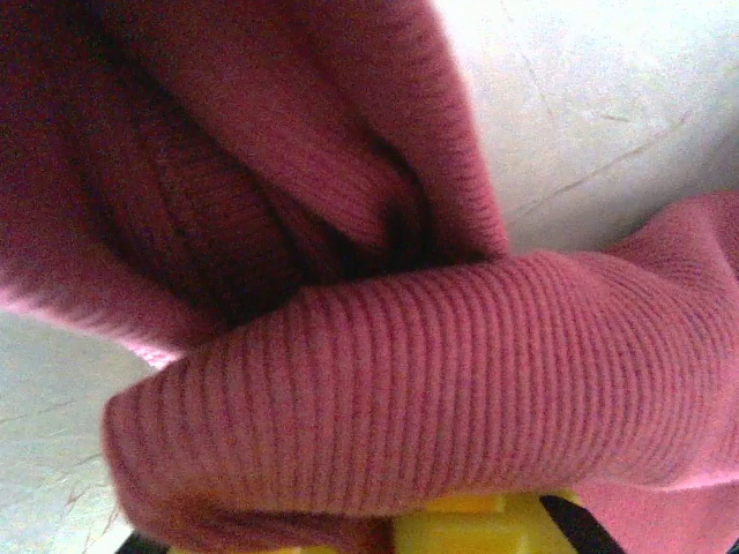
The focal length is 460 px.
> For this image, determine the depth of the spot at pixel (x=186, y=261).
roughly 7.4 centimetres
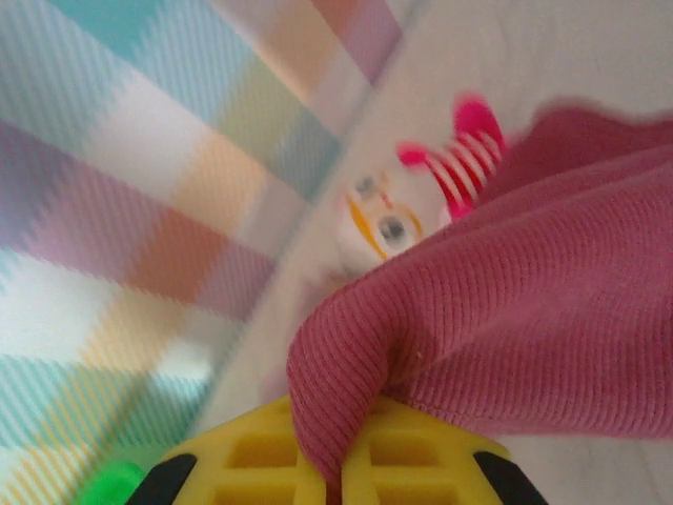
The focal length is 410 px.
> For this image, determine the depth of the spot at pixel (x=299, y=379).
roughly 7.0 centimetres
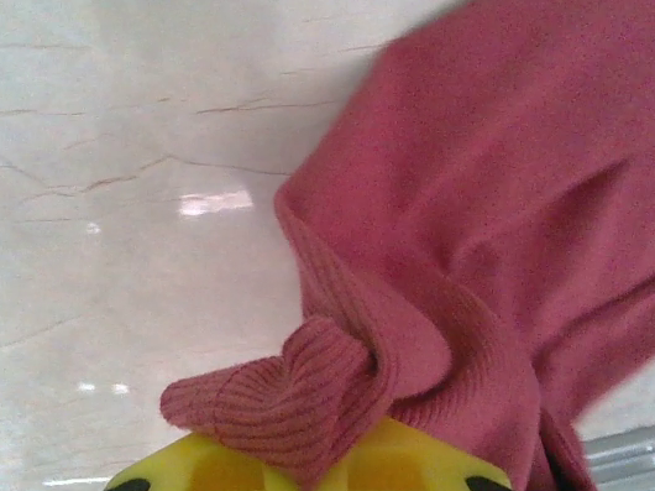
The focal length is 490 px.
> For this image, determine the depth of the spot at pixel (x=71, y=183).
roughly 14.2 centimetres
